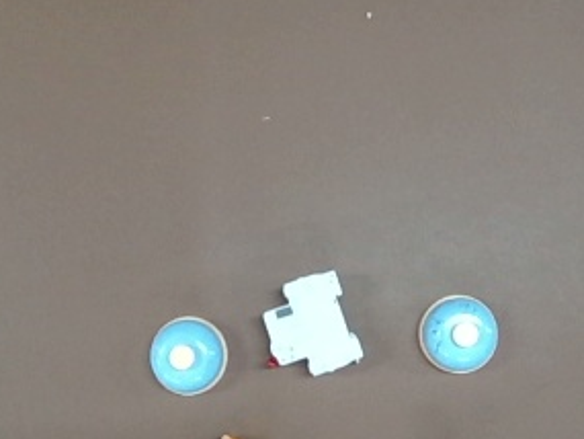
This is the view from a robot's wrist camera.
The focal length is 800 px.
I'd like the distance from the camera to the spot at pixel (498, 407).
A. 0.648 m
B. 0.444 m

A.

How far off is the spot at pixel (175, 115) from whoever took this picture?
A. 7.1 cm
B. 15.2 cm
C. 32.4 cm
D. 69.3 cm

D.

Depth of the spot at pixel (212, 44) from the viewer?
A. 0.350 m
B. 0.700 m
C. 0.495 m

B.

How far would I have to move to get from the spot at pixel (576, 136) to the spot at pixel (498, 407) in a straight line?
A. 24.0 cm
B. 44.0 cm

A.

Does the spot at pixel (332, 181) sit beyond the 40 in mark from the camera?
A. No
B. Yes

A.

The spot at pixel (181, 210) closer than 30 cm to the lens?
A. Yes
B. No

B.

